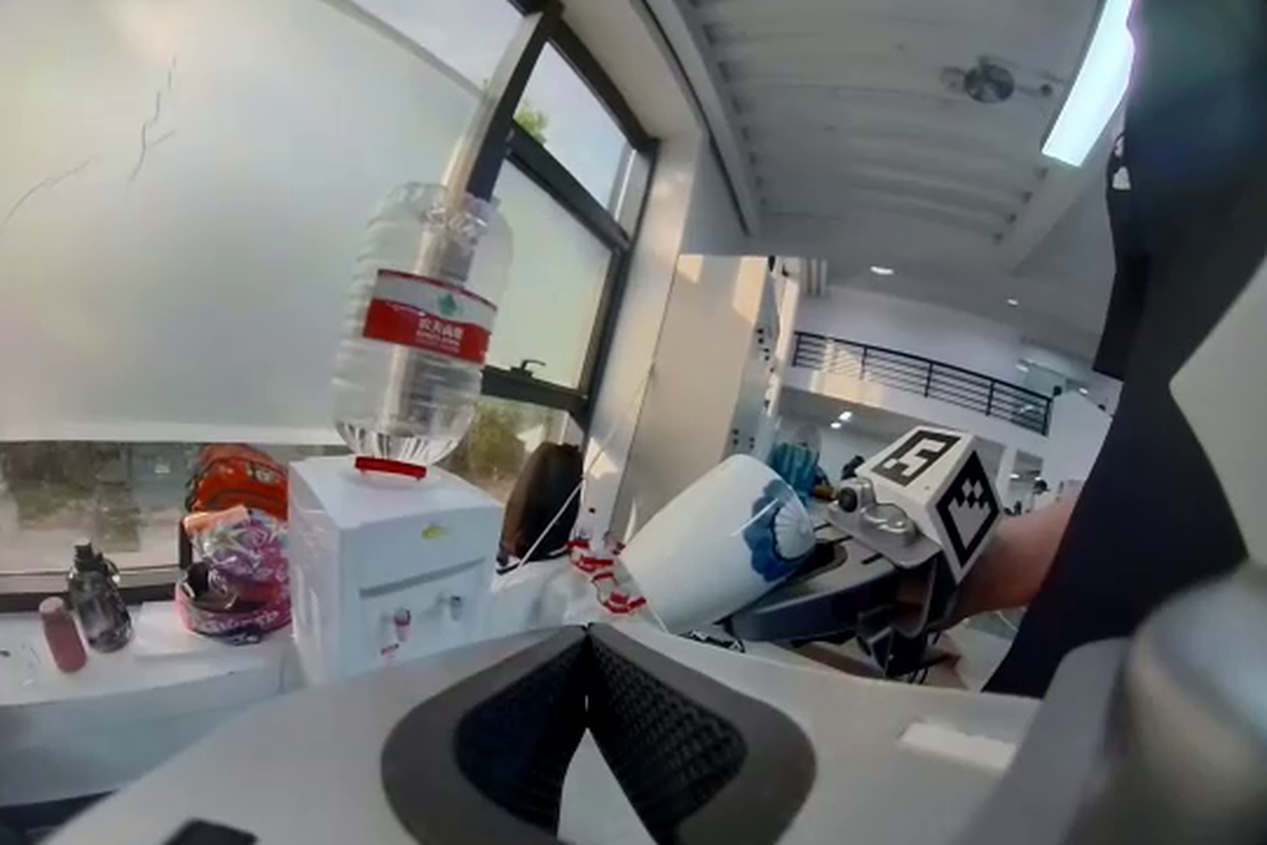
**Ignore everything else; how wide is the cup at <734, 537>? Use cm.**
Roughly 7.0 centimeters

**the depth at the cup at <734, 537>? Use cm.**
Roughly 16.9 centimeters

